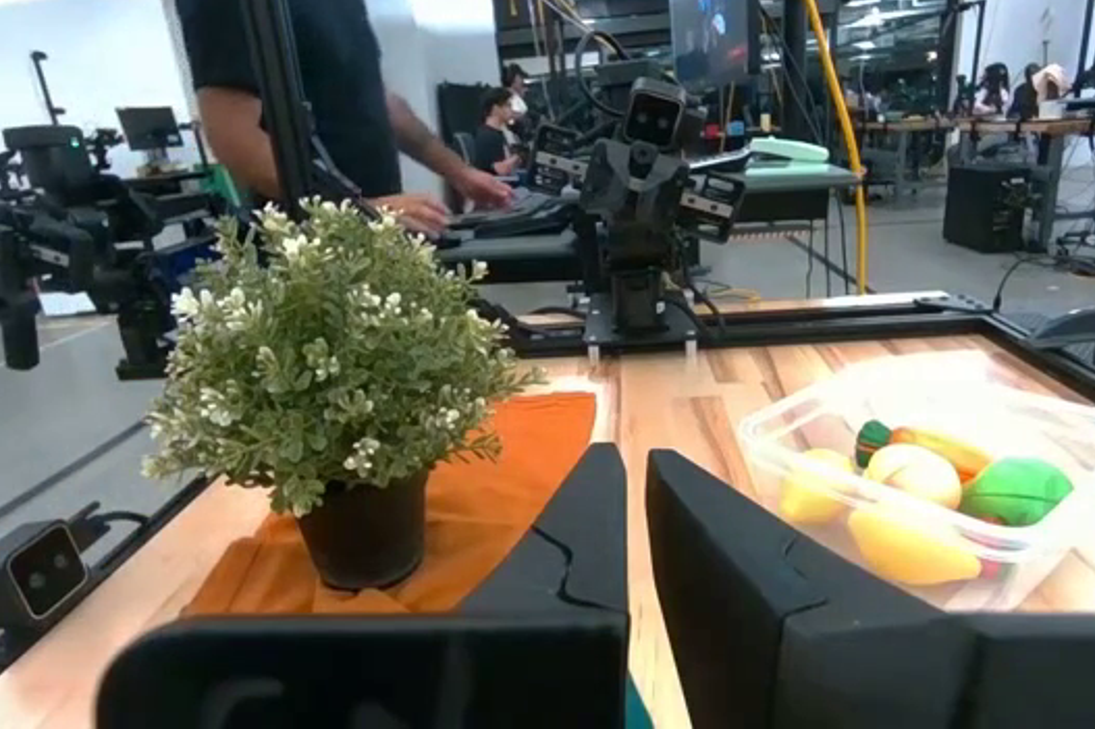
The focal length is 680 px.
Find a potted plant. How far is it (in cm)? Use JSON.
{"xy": [341, 368], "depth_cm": 29.8}
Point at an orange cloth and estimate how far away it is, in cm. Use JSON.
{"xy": [489, 497], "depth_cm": 48.1}
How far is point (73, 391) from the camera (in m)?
3.284
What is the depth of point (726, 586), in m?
0.069
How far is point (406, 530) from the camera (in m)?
0.389
